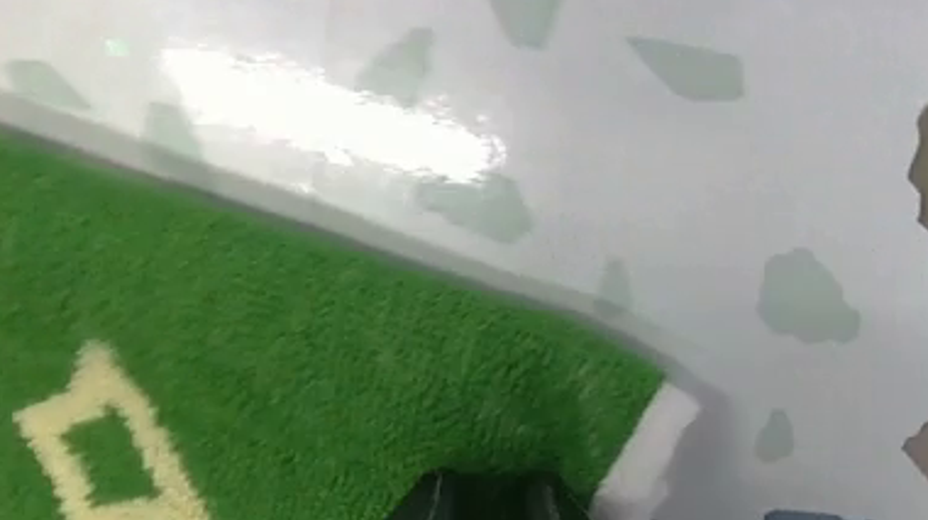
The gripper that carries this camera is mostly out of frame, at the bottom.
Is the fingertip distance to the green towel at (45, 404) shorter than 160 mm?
yes
